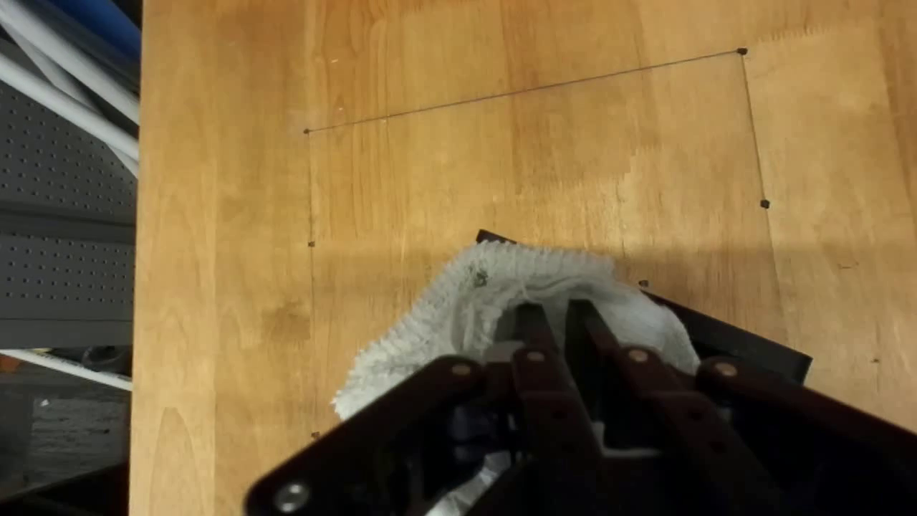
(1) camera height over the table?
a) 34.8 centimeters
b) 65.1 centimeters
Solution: a
